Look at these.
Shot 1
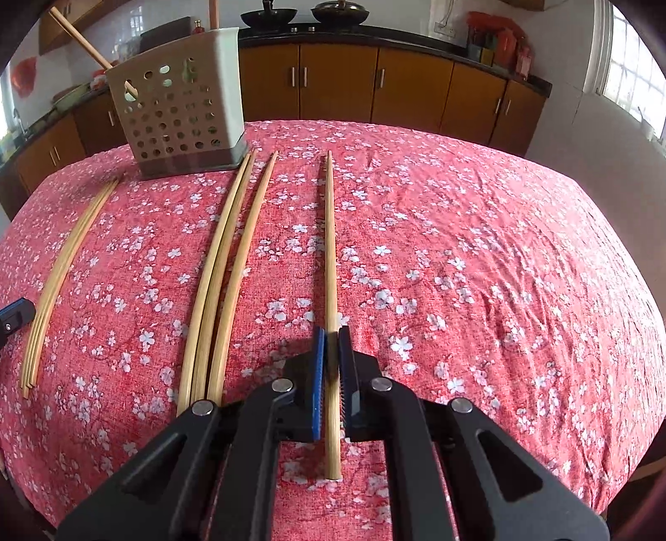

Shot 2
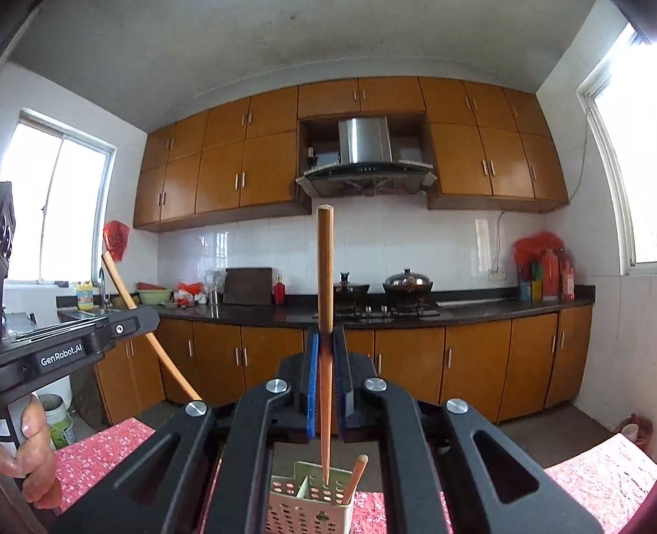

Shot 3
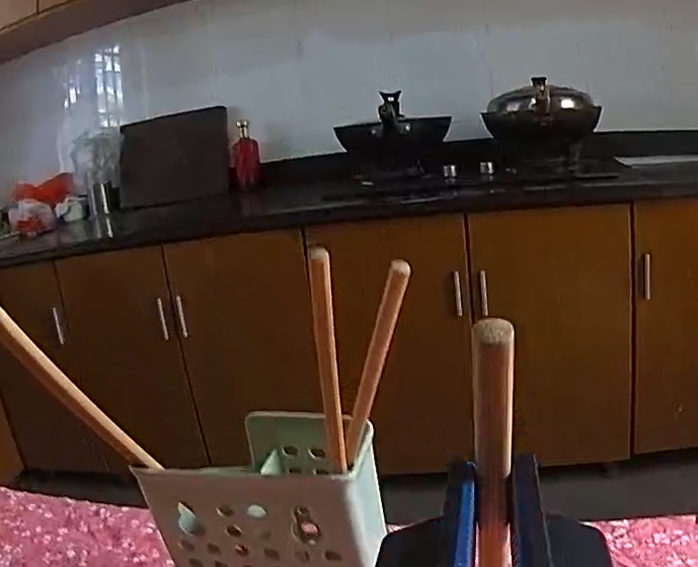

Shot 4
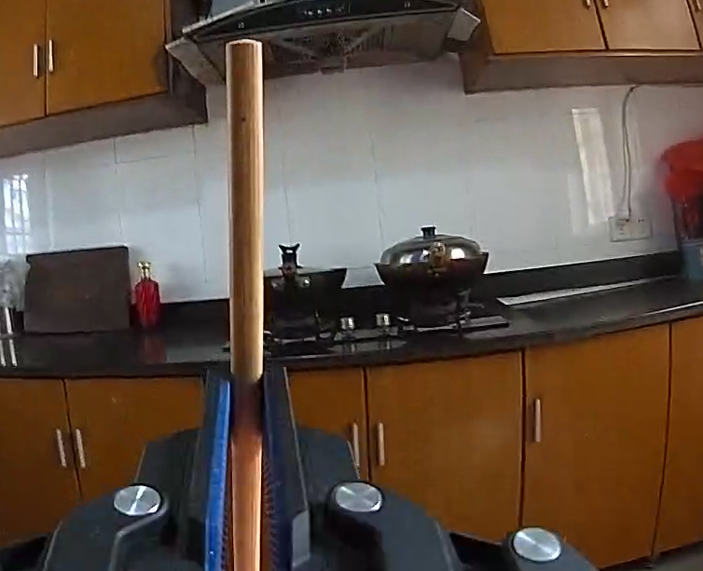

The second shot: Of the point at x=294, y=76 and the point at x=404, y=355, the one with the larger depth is the point at x=294, y=76.
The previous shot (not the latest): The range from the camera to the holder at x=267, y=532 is 0.321 m.
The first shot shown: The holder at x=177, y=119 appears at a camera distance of 0.182 m.
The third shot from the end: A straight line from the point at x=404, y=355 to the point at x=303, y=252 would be 1.097 m long.
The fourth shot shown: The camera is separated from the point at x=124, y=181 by 1.908 m.
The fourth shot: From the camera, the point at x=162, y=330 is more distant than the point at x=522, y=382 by 0.452 m.
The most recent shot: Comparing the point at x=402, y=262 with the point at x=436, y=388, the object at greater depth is the point at x=402, y=262.
